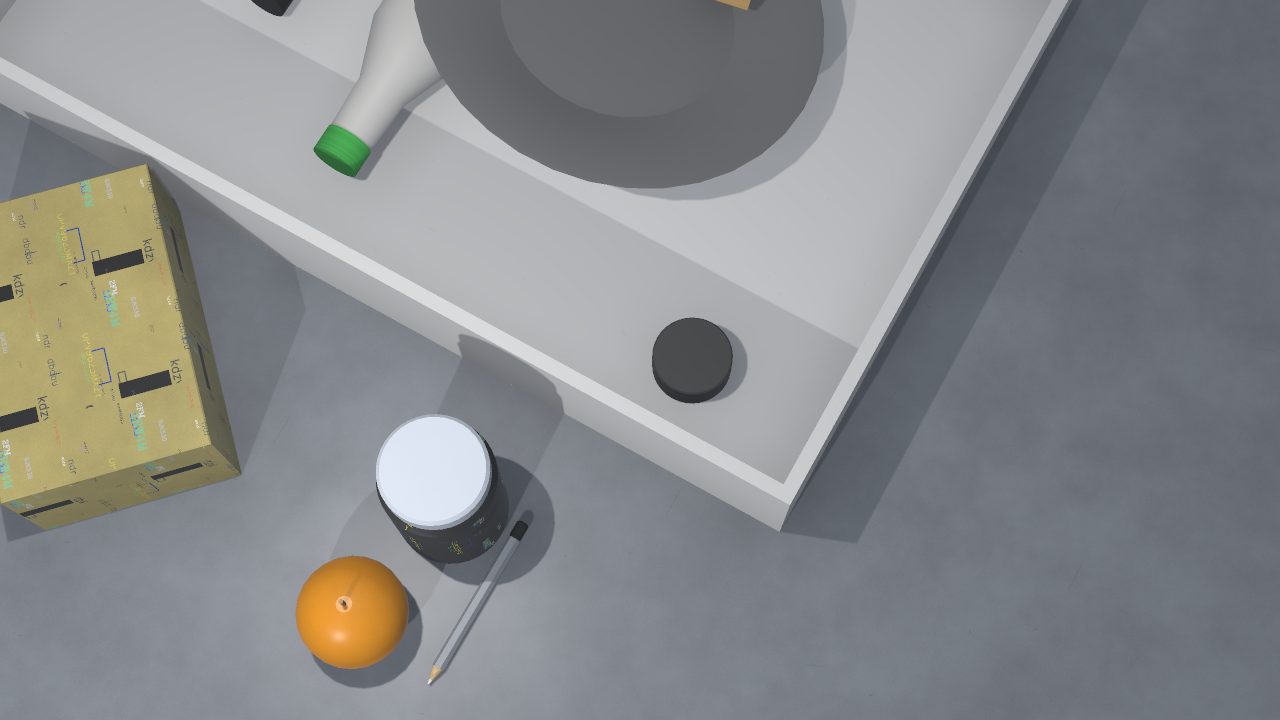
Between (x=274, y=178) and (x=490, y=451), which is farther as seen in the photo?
(x=274, y=178)

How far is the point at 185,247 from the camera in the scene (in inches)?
41.46

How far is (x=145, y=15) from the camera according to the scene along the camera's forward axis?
1108 mm

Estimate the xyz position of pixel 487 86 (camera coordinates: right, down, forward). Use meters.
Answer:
(-0.089, -0.160, 1.008)

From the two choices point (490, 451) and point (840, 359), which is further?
point (840, 359)

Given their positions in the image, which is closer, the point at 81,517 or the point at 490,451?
the point at 490,451

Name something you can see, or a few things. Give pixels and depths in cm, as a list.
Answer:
- cylinder [692, 360]: 101.8 cm
- bottle [379, 87]: 104.3 cm

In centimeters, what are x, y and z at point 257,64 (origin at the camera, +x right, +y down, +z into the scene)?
(-24.3, -18.8, 109.8)

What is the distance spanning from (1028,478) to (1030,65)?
244mm

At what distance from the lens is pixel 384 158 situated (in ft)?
3.540

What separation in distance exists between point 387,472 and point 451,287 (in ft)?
0.573

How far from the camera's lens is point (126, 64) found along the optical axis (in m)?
1.098

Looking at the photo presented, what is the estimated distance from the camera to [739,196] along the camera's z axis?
42.17 inches

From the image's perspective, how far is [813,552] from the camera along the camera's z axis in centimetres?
100.9

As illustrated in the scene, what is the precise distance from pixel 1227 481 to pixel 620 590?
36.5cm

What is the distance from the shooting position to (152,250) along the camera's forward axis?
98.3 centimetres

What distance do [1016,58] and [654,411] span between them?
1.074 ft

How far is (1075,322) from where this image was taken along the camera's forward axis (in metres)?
1.050
